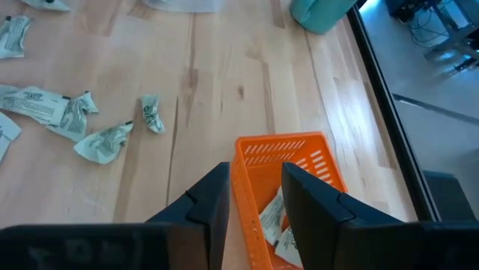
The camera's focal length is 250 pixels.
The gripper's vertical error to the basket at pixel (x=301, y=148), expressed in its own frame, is 6.2 centimetres down.
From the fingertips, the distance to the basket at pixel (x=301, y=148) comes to 18.9 centimetres.
